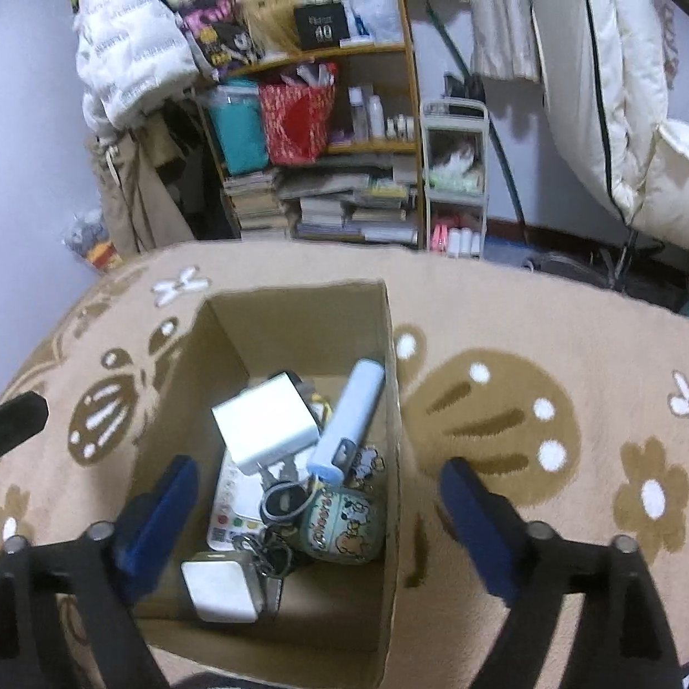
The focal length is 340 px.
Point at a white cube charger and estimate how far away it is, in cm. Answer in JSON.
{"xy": [266, 423], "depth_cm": 23.0}
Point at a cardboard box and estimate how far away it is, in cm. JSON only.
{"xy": [331, 628], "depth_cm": 18.5}
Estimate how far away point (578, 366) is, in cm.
27.8
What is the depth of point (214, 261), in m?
0.517
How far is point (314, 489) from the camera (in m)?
0.229
